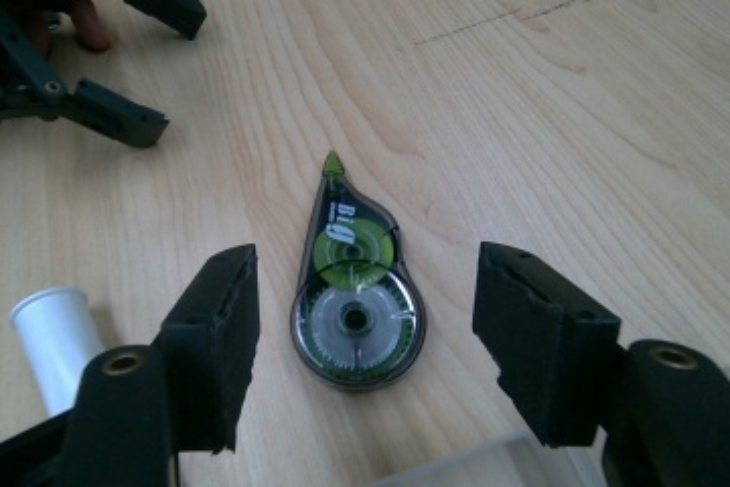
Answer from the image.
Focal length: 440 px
Prompt: Moving the white tube the greatest distance sideways to touch a side border, which border, right or left, would it touch?
1: right
2: left
Response: 1

Prompt: Which way would a fan aimed from the white tube at the tape roller push the air, right or left as seen by the camera?
1: right
2: left
Response: 1

